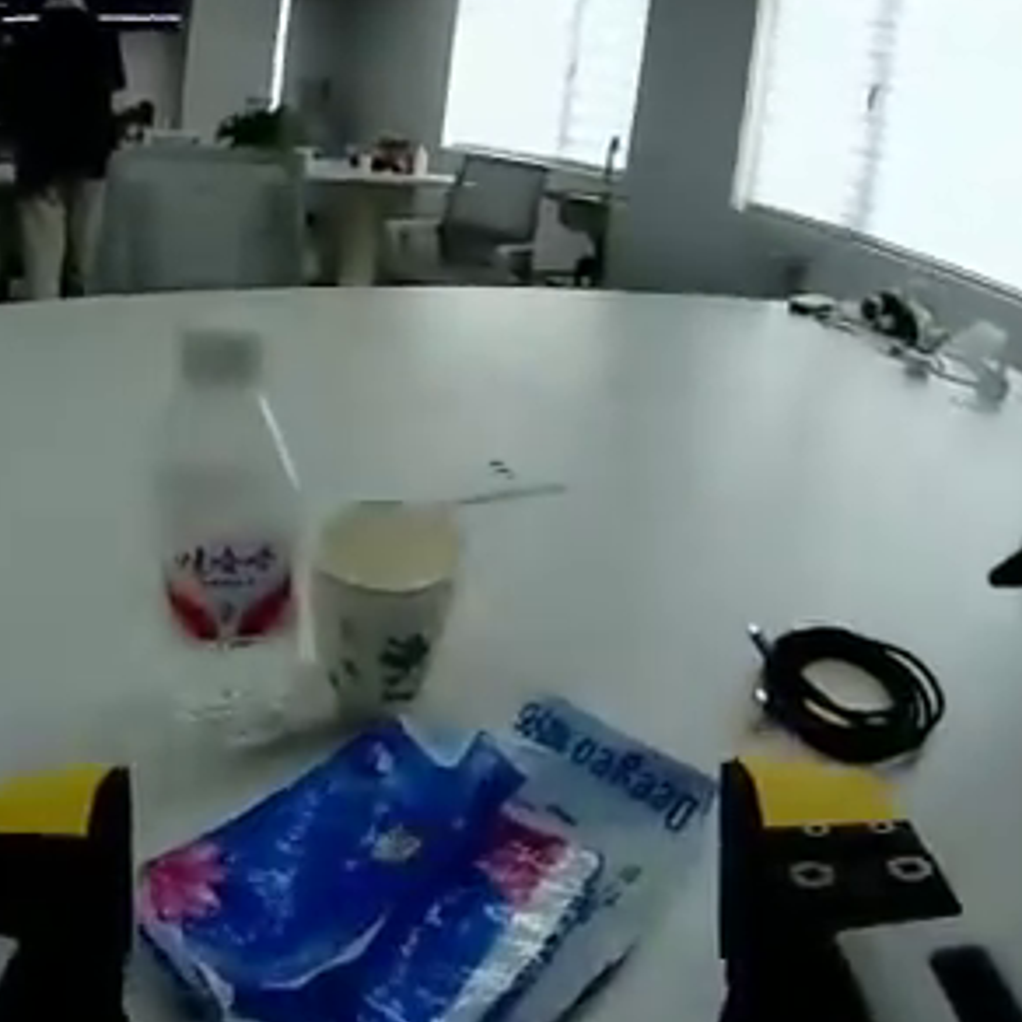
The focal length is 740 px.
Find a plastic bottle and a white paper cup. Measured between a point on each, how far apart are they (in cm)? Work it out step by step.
Plastic bottle: at (229, 498), depth ≈ 23.9 cm
White paper cup: at (390, 558), depth ≈ 29.6 cm
Offset across the image ≈ 5.8 cm
Depth offset = 29.6 - 23.9 = 5.7 cm
Total distance = √(offset across the image² + depth offset²) = √(5.8² + 5.7²) = 8.1 cm
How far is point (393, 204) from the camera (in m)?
3.58
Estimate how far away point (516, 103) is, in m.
3.87
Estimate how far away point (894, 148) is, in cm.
201.3
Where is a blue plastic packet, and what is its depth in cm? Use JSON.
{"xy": [274, 901], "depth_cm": 18.8}
